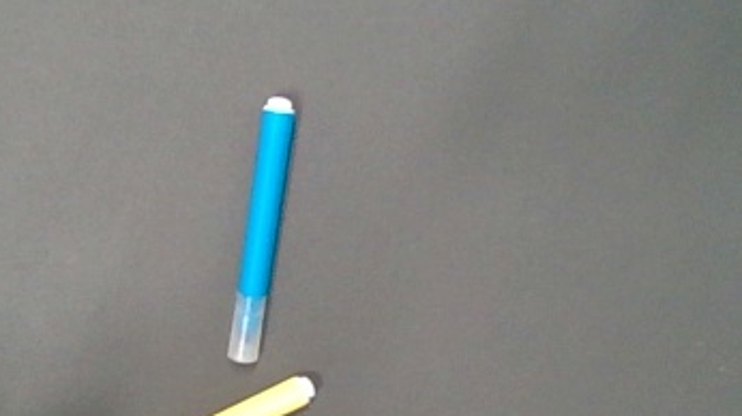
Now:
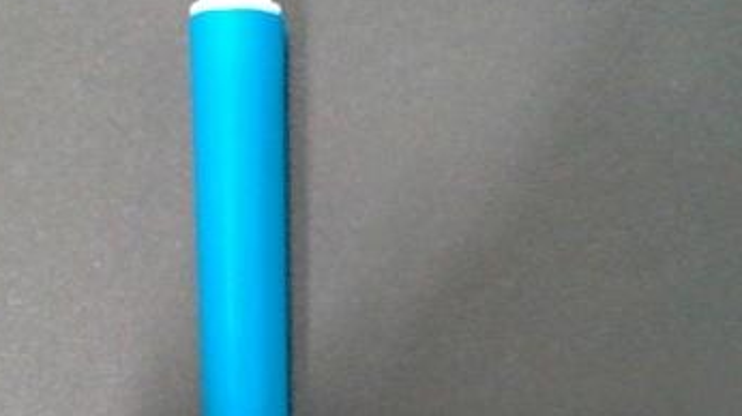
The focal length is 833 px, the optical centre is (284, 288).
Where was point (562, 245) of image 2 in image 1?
[344, 192]
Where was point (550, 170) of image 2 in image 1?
[340, 165]
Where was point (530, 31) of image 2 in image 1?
[334, 116]
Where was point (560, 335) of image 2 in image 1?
[343, 224]
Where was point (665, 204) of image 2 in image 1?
[380, 179]
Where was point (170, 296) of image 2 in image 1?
[203, 205]
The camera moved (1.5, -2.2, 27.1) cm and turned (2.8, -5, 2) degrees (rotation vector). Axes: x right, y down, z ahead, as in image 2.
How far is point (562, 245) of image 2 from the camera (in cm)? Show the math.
In image 1: (344, 192)
Lens distortion: small
Without the rotation = (344, 192) rotated by (-2.8, 5, -2) degrees = (415, 229)
Parallax in x = 415 - 562 = -147 px
Pixels from centre = 415 - 284 = 131 px
Depth = (focal length · move right - pixels from centre · move ahead) / parallax = (833 · 1.5 - 131 · 27.1) / (-147) = (1249.5 - 3550.1) / (-147) = -2300.6 / (-147) = 15.7 cm
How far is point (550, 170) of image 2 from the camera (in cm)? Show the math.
In image 1: (340, 165)
Lens distortion: small
Without the rotation = (340, 165) rotated by (-2.8, 5, -2) degrees = (409, 202)
Parallax in x = 409 - 550 = -141 px
Pixels from centre = 409 - 284 = 125 px
Depth = (focal length · move right - pixels from centre · move ahead) / parallax = (833 · 1.5 - 125 · 27.1) / (-141) = (1249.5 - 3387.5) / (-141) = -2138 / (-141) = 15.2 cm
